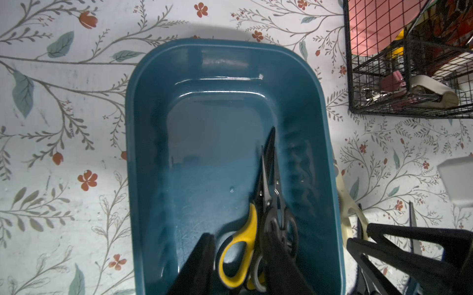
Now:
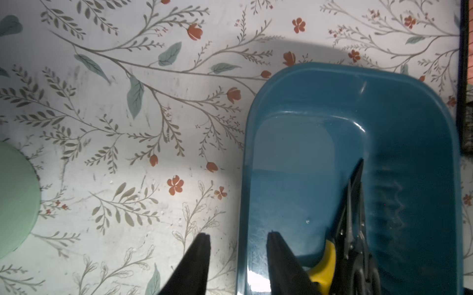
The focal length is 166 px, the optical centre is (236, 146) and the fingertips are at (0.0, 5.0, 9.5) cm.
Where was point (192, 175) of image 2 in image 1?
[105, 167]
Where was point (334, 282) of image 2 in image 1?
[257, 237]
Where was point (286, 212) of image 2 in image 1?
[211, 186]
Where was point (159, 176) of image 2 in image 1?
[67, 174]
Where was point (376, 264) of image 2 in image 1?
[292, 214]
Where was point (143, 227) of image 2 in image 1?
[55, 229]
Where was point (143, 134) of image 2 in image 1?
[40, 132]
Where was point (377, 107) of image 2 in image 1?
[271, 78]
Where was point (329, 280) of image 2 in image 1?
[252, 237]
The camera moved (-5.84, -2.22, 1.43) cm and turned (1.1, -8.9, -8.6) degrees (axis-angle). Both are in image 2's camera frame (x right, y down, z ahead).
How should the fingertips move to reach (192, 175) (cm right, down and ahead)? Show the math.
Same point in image 1: (105, 167)
Lens distortion: small
Corrected for the turn = (105, 167) rotated by (-1.1, 8.9, 8.6) degrees = (141, 152)
Parallax in x = 141 − 192 = -51 px
Pixels from centre = 141 − 236 = -95 px
Depth = (focal length × move right − pixels from centre × move ahead) ÷ parallax = (166 × (-5.84) − (-95) × 1.43) ÷ (-51) = (-969.44 − (-135.85)) ÷ (-51) = -833.59 ÷ (-51) = 16.3 cm
Right of the camera ≈ -4.3 cm
Down from the camera ≈ 2.6 cm
From the fingertips = (right, down, depth) − fingertips = (-4.3, 2.6, 16.3) − (0.0, 5.0, 9.5) = (-4.3, -2.4, 6.8) cm
Between the fingers? no
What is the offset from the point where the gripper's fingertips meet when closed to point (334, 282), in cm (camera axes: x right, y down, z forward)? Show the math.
Same point in image 1: (257, 237)
Lens distortion: small
Corrected for the turn = (257, 237) rotated by (-1.1, 8.9, 8.6) degrees = (269, 248)
Parallax in x = 269 − 334 = -65 px
Pixels from centre = 269 − 236 = 33 px
Depth = (focal length × move right − pixels from centre × move ahead) ÷ parallax = (166 × (-5.84) − 33 × 1.43) ÷ (-65) = (-969.44 − 47.19) ÷ (-65) = -1016.63 ÷ (-65) = 15.6 cm
Right of the camera ≈ 9.2 cm
Down from the camera ≈ 12.0 cm
From the fingertips = (right, down, depth) − fingertips = (9.2, 12.0, 15.6) − (0.0, 5.0, 9.5) = (9.2, 7.0, 6.1) cm
Between the fingers? no
